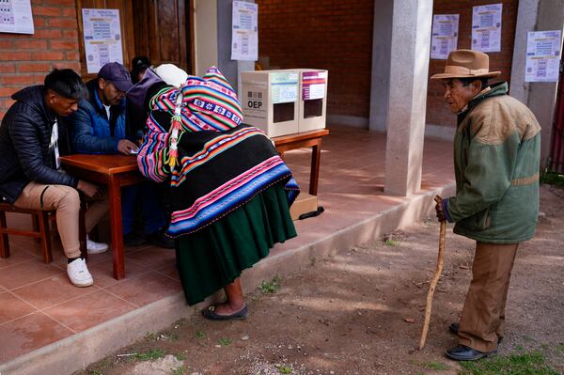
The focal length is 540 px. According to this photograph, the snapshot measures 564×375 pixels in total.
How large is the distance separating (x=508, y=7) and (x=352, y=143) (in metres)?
3.27

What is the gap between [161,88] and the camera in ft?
11.5

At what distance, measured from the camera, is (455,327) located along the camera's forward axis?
356 centimetres

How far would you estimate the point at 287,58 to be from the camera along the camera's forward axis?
38.3 feet

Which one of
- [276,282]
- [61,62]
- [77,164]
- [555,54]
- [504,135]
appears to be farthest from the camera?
[555,54]

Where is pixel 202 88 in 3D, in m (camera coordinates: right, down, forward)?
(-0.48, -0.60, 3.25)

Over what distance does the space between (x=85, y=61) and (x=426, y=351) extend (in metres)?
4.52

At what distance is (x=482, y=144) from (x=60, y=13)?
4327 millimetres

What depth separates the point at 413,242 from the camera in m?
5.32

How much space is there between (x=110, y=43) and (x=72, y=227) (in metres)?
2.97

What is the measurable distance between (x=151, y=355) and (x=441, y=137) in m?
7.80

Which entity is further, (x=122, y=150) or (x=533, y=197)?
(x=122, y=150)

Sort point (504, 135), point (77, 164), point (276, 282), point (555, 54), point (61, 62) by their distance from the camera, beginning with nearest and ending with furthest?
point (504, 135)
point (77, 164)
point (276, 282)
point (61, 62)
point (555, 54)

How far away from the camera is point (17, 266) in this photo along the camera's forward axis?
3.87 m

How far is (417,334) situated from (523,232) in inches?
39.5

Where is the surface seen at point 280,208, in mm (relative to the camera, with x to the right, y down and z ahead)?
(-9, 138, 3574)

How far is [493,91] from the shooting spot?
3010 millimetres

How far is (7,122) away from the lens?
348 cm

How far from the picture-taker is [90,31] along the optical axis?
18.7ft

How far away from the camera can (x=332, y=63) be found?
1102cm

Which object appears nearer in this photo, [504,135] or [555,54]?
[504,135]

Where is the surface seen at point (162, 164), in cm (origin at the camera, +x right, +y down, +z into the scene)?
(-75, -15, 334)

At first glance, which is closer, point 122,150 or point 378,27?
point 122,150
